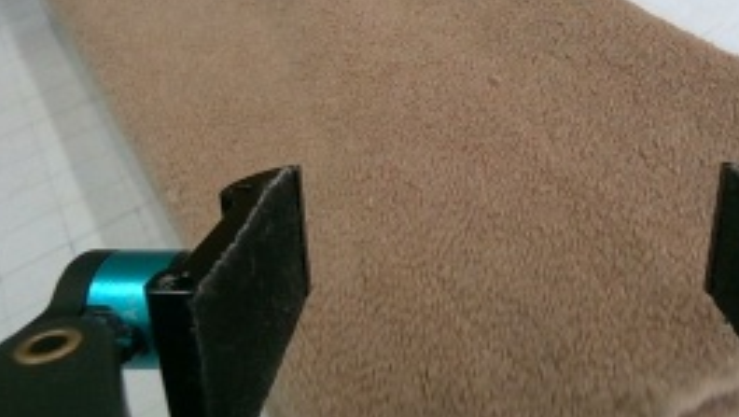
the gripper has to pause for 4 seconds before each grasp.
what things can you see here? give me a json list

["brown fuzzy fabric", "left gripper jaw", "right gripper jaw", "teal metallic part", "pale surface with grid lines"]

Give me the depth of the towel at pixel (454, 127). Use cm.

Estimated at 19.7 centimeters.

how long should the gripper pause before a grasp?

it should pause for 4 seconds.

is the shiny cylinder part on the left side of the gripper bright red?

no, it's teal

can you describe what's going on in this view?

a gripper with two dark jaws is held open over a brown, fuzzy piece of fabric that fills most of the view. a pale surface with faint grid lines shows along the left side, and a bit of white shows at the top right. nothing is being held between the jaws.

